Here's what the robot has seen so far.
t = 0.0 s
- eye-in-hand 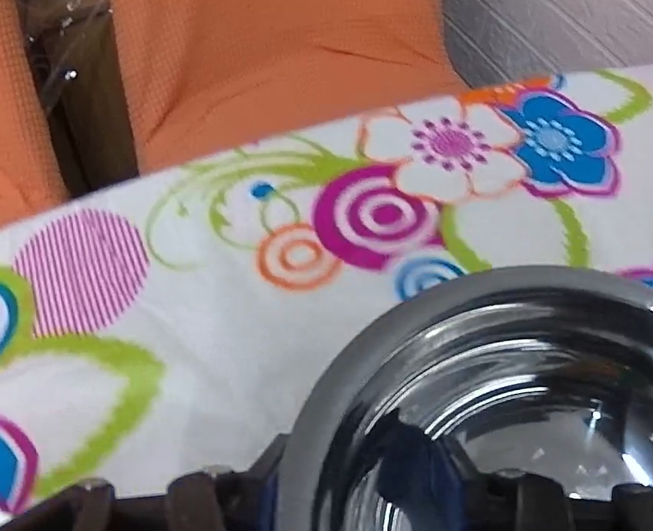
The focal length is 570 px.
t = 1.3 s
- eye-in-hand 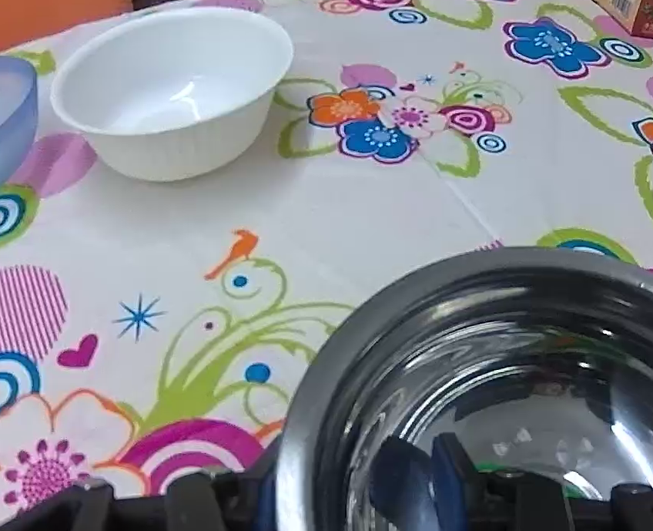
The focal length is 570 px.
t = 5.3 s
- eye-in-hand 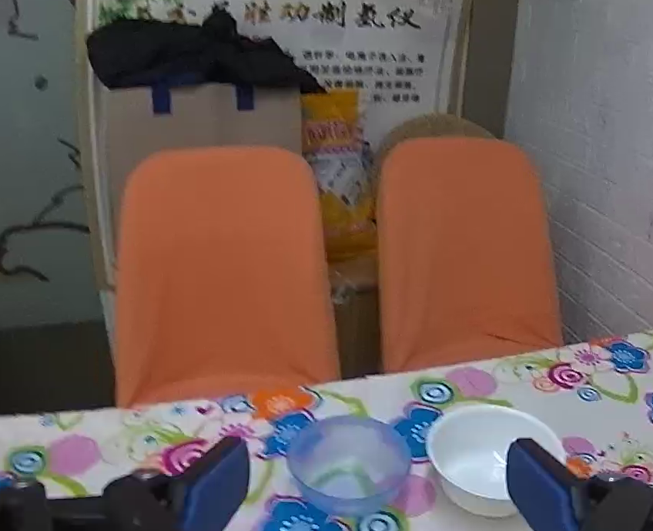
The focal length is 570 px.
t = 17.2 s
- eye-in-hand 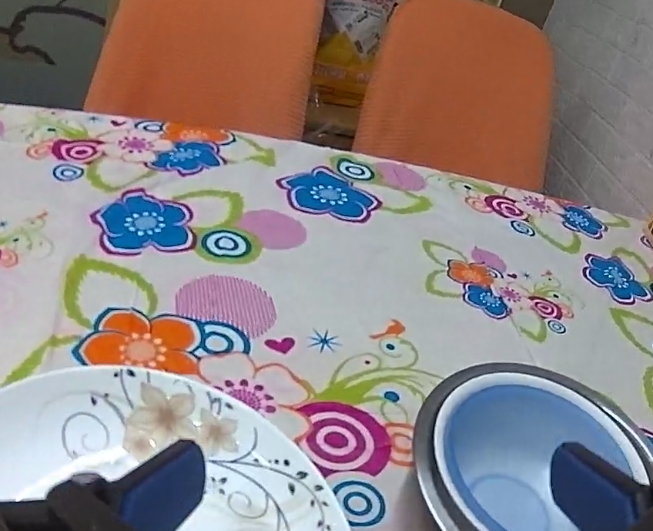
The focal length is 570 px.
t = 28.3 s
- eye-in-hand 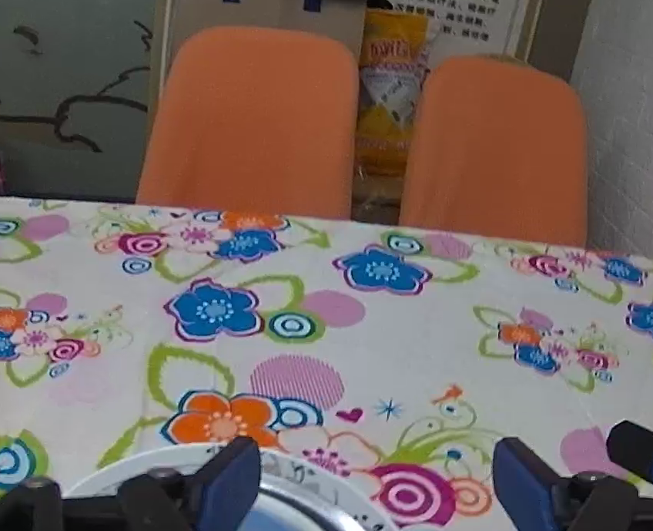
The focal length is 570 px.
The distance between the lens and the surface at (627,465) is 18.4 centimeters.
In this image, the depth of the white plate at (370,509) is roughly 23.7 centimeters.
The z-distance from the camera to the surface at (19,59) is 138.6 centimeters.
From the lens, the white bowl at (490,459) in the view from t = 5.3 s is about 48.8 centimeters away.
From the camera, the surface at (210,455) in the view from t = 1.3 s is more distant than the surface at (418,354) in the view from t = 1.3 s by 3.5 centimeters.
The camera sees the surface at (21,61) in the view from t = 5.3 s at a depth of 120.4 centimeters.
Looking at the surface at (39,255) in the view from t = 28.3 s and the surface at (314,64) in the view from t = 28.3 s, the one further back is the surface at (314,64) in the view from t = 28.3 s.
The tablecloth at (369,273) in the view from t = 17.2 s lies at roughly 41.7 centimeters from the camera.
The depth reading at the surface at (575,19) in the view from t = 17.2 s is 121.4 centimeters.
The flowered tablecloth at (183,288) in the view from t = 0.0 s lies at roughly 20.0 centimeters from the camera.
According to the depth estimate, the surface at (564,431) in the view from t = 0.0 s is 15.0 centimeters from the camera.
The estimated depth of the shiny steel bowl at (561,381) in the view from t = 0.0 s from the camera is 14.9 centimeters.
